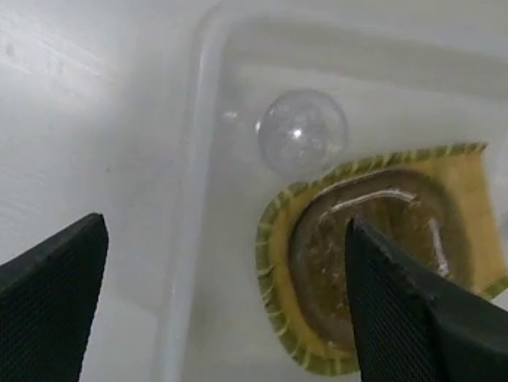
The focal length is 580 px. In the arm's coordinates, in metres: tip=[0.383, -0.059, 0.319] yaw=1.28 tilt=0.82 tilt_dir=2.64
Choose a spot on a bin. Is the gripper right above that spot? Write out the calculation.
Bin: at (201, 169)
Going straight down, the gripper lands at: (153, 148)
Offset right in the picture ≈ 0.039 m
Offset up in the picture ≈ -0.018 m
Picture right, in the arm's axes = (cos(yaw), sin(yaw)) = (cos(1.28), sin(1.28)) = (0.287, 0.958)
Picture up, in the arm's axes = (-sin(yaw), cos(yaw)) = (-0.958, 0.287)
Move = offset right × picture right + offset up × picture up = 0.039 × (0.287, 0.958) + (-0.018) × (-0.958, 0.287) = (0.028, 0.032) m
Goal = tip + move = (0.383, -0.059) + (0.028, 0.032) = (0.411, -0.027) m
Distance to move = √(0.028² + 0.032²) = 0.043 m
Lined up (within 0.02 m)? 0.043 ≥ 0.02, so no
